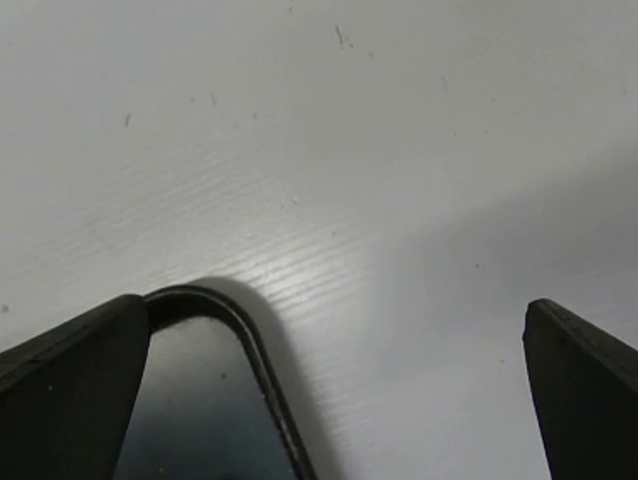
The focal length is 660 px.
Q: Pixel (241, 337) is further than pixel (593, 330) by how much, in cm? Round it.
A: 21 centimeters
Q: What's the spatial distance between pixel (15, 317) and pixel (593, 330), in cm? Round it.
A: 31 centimeters
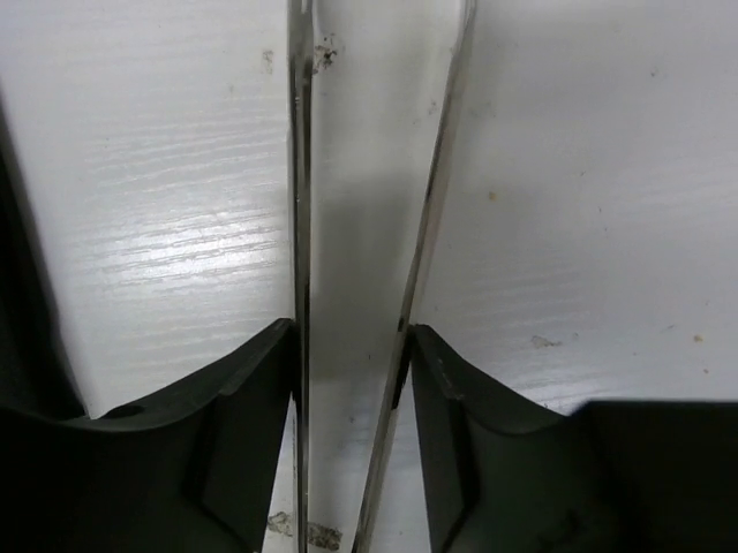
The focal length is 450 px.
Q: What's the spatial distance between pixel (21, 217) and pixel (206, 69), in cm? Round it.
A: 8 centimeters
